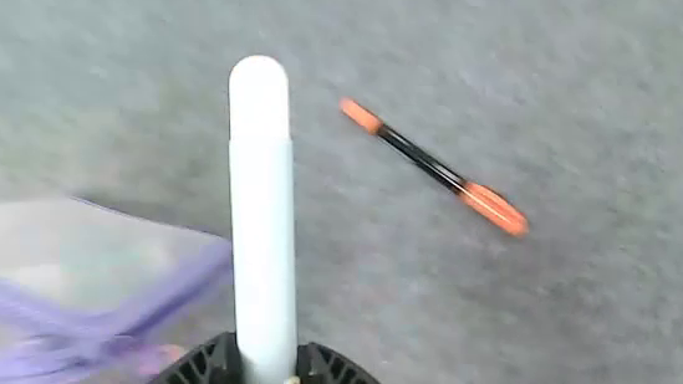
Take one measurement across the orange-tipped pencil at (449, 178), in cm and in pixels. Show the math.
Physical span ≈ 14.6 cm
Edges: (340, 105), (527, 230)
Span in the image = √((527 - 340)² + (230 - 105)²) = 225 px
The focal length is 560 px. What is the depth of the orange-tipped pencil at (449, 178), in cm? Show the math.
Distance from the camera = focal length · physical span / span in the image = 560 · 14.6 / 225 = 36.3 cm
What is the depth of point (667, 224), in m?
0.341
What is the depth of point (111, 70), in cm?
39.8
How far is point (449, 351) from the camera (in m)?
0.331
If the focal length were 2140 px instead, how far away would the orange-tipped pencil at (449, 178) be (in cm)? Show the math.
Distance from the camera = focal length · physical span / span in the image = 2140 · 14.6 / 225 = 138.9 cm
